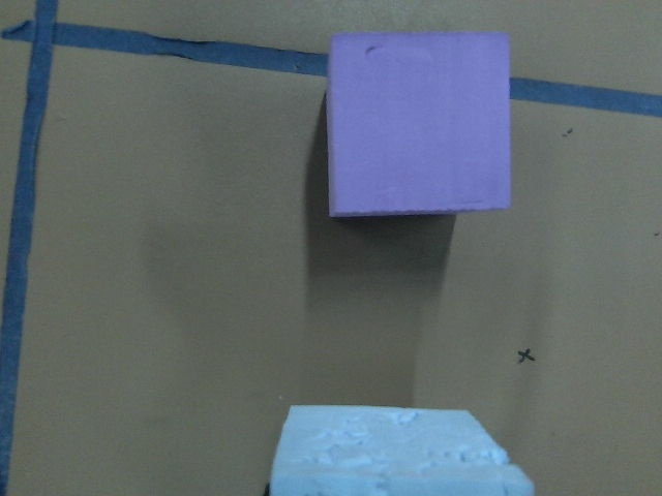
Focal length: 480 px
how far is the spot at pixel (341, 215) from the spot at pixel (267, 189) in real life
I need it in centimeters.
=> 6.1 cm
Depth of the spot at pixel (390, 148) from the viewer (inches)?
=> 6.3 in
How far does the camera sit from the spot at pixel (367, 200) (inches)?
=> 6.3 in
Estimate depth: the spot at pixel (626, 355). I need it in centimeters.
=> 22.9 cm
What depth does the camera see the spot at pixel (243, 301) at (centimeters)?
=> 21.9 cm
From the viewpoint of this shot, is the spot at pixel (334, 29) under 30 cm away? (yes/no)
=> Yes
